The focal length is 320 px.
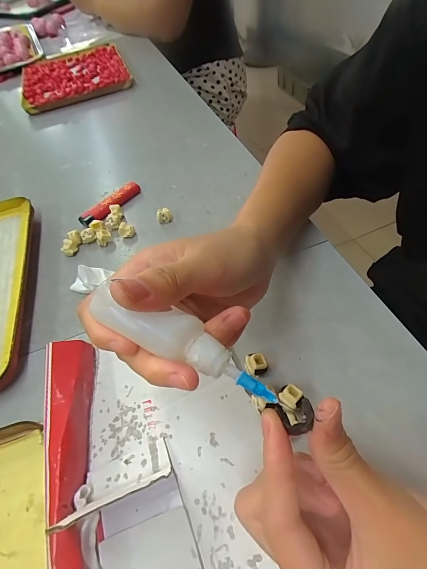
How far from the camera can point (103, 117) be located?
534mm

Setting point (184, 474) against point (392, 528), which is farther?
point (184, 474)

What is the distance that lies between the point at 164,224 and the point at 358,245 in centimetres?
114.7

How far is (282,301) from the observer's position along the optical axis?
0.271 m

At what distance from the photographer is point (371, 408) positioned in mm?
210

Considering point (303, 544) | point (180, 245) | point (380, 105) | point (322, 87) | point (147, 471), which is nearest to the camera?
point (303, 544)

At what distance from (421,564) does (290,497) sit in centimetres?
5.2

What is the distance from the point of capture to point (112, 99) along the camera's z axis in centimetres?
55.2

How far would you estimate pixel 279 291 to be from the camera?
0.906 ft

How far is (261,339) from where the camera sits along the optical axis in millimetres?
250

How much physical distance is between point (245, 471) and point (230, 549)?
0.039 metres

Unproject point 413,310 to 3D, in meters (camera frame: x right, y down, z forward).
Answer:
(0.212, 0.028, 0.337)

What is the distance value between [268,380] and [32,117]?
23.04 inches

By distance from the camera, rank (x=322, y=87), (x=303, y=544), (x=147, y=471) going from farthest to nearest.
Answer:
(x=322, y=87)
(x=147, y=471)
(x=303, y=544)

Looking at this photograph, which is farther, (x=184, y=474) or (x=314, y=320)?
(x=314, y=320)

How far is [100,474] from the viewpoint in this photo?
20.1 cm

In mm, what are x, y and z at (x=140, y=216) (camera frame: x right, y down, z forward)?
(-84, -78, 365)

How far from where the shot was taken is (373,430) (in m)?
0.205

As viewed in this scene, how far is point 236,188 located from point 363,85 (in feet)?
0.508

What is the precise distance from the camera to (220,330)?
0.161 m

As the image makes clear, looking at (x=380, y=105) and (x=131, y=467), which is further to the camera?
(x=380, y=105)

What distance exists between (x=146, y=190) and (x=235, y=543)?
1.137 feet

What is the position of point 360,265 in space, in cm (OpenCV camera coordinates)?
(58.7, -7.4, 126.7)
